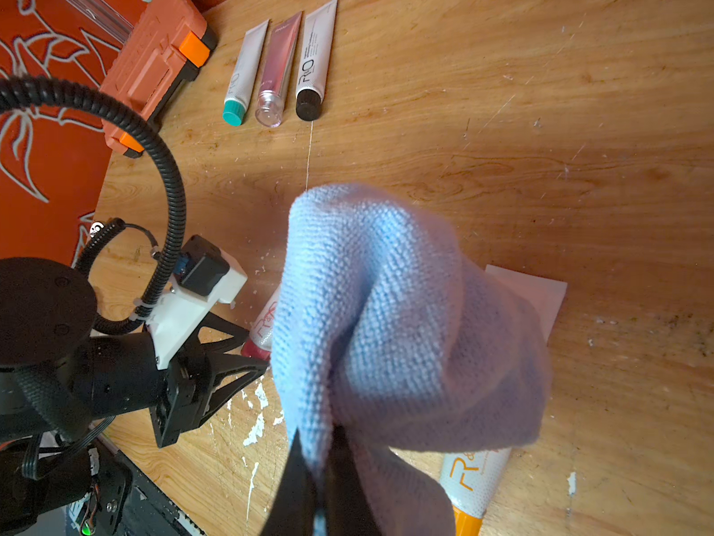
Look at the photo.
Query: Which is nearer to us in this shot, the spot at pixel (545, 122) or the light blue cloth at pixel (403, 316)? Format: JSON
Result: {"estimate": "light blue cloth at pixel (403, 316)"}
Query: Check whether the distance from the camera to the spot at pixel (584, 450) exceeds 4 in. Format: JSON
Result: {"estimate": true}
